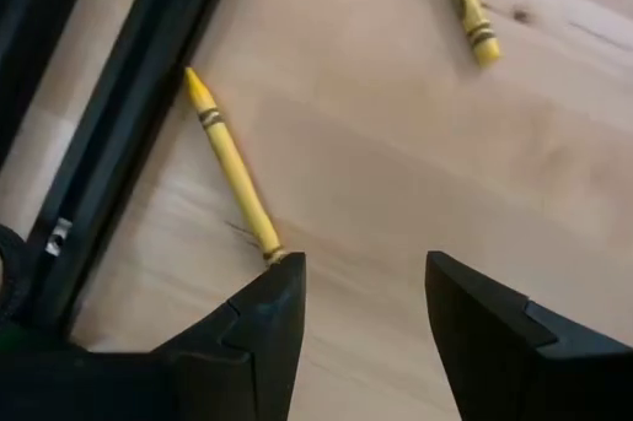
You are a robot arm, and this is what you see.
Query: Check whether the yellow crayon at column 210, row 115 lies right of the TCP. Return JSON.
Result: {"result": false}
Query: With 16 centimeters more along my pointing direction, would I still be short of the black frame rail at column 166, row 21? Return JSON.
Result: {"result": false}
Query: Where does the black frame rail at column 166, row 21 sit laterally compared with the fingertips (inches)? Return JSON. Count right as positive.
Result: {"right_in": -2.9}
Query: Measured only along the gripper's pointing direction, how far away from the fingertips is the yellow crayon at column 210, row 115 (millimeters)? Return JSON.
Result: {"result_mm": 65}
